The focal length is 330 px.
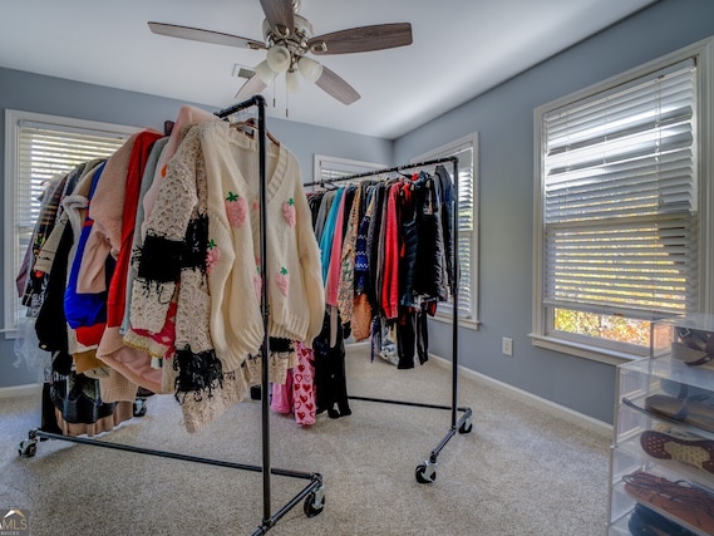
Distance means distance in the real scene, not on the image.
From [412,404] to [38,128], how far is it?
3430 millimetres

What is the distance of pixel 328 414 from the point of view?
2258mm

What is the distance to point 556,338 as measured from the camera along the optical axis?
2.34 m

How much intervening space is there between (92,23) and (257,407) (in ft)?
8.75

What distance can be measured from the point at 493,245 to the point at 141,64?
303 cm

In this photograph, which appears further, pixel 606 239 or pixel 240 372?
pixel 606 239

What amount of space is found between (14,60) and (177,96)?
1036 mm

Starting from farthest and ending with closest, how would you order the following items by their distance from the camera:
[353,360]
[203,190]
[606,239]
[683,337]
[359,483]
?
1. [353,360]
2. [606,239]
3. [359,483]
4. [683,337]
5. [203,190]

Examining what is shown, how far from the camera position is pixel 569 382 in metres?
2.23

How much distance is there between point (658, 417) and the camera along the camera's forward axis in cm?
116

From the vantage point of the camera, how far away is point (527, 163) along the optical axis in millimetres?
2482

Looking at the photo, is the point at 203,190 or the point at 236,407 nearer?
the point at 203,190

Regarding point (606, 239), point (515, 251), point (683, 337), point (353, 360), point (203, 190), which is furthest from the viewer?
point (353, 360)

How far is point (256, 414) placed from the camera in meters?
2.30

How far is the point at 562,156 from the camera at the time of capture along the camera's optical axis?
7.46ft

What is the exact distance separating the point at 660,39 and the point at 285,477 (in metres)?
3.03

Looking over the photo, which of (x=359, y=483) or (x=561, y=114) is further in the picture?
(x=561, y=114)

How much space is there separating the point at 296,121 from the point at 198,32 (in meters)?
1.91

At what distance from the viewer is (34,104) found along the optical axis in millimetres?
2479

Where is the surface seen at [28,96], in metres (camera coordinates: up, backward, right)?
(1.31, -2.46, -2.50)

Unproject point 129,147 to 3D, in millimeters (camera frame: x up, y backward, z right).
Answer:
(410, -1110, -775)

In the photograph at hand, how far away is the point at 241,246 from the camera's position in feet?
3.39

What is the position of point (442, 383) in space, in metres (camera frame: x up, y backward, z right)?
(-1.01, -2.90, 0.74)
